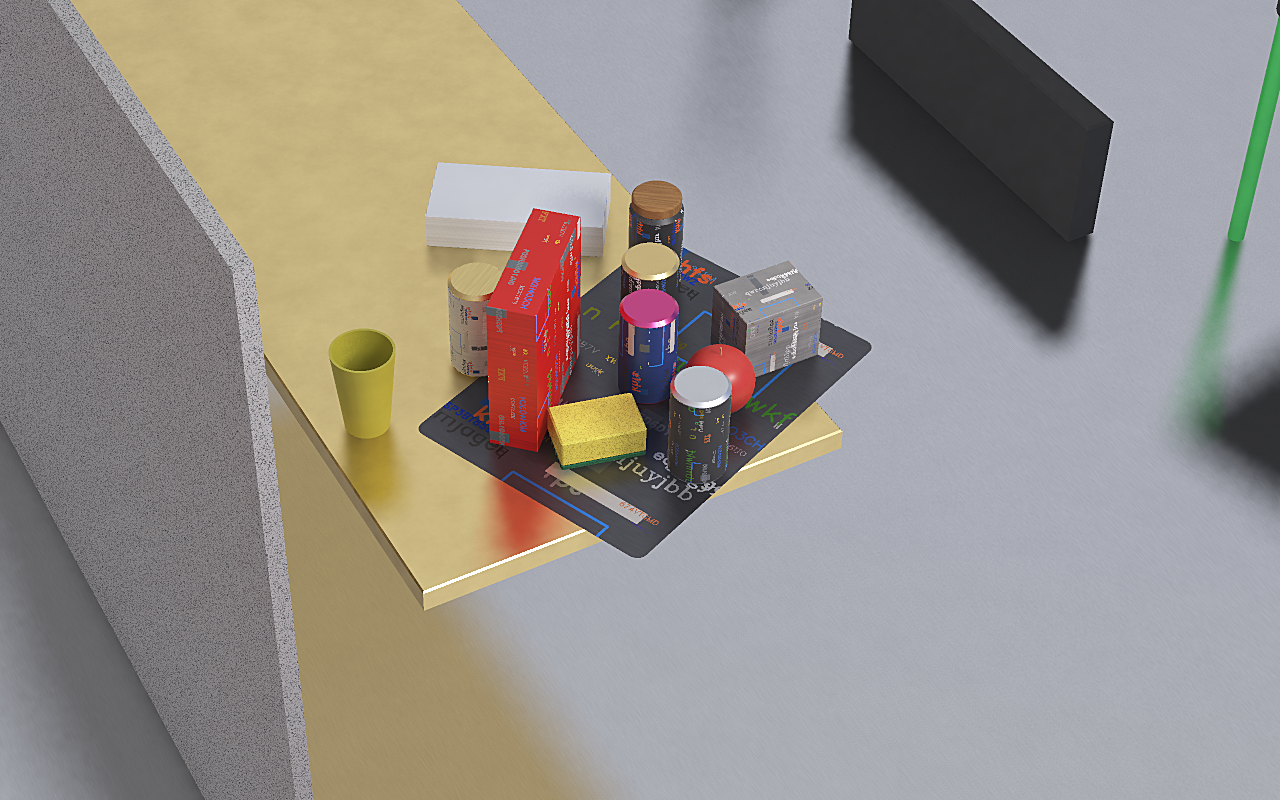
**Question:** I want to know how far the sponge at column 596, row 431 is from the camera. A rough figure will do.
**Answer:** 9 feet

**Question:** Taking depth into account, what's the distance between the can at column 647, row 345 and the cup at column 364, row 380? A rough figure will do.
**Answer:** 1 foot

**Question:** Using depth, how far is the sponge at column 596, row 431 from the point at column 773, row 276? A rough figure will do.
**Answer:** 1 foot

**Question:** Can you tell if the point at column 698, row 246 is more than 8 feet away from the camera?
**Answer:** Yes

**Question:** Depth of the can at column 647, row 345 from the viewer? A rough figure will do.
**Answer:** 9 feet

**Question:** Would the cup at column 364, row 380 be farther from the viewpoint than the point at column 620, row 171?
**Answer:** No

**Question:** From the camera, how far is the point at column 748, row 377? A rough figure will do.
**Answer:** 9 feet

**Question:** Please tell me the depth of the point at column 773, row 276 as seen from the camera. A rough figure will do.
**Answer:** 9 feet

